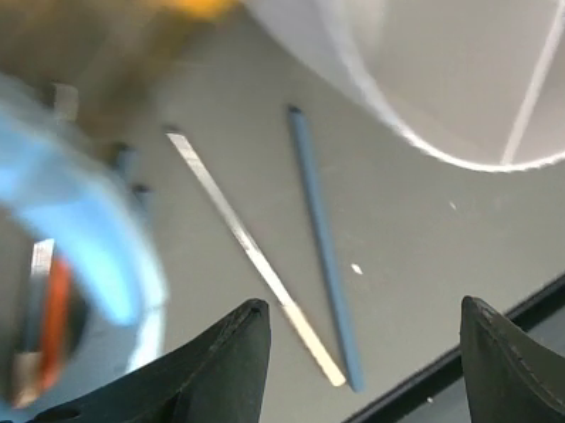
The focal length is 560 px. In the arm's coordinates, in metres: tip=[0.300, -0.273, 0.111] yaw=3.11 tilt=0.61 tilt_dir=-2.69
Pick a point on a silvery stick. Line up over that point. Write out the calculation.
Silvery stick: at (253, 253)
Going straight down, the gripper lands at: (237, 172)
Offset right in the picture ≈ 0.001 m
Offset up in the picture ≈ -0.041 m
Picture right, in the arm's axes = (cos(yaw), sin(yaw)) = (cos(3.11), sin(3.11)) = (-1.000, 0.032)
Picture up, in the arm's axes = (-sin(yaw), cos(yaw)) = (-0.032, -1.000)
Move = offset right · picture right + offset up · picture up = 0.001 · (-1.000, 0.032) + (-0.041) · (-0.032, -1.000) = (0.000, 0.041) m
Goal = tip + move = (0.300, -0.273) + (0.000, 0.041) = (0.300, -0.232) m
Distance to move = √(0.000² + 0.041²) = 0.041 m
Lined up before moving (within 0.02 m)? 0.041 ≥ 0.02, so no
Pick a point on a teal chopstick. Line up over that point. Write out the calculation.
Teal chopstick: at (321, 246)
Going straight down, the gripper lands at: (237, 172)
Offset right in the picture ≈ 0.035 m
Offset up in the picture ≈ -0.050 m
Picture right, in the arm's axes = (cos(yaw), sin(yaw)) = (cos(3.11), sin(3.11)) = (-1.000, 0.032)
Picture up, in the arm's axes = (-sin(yaw), cos(yaw)) = (-0.032, -1.000)
Move = offset right · picture right + offset up · picture up = 0.035 · (-1.000, 0.032) + (-0.050) · (-0.032, -1.000) = (-0.033, 0.051) m
Goal = tip + move = (0.300, -0.273) + (-0.033, 0.051) = (0.267, -0.222) m
Distance to move = √((-0.033)² + 0.051²) = 0.061 m
Lined up before moving (within 0.02 m)? 0.061 ≥ 0.02, so no
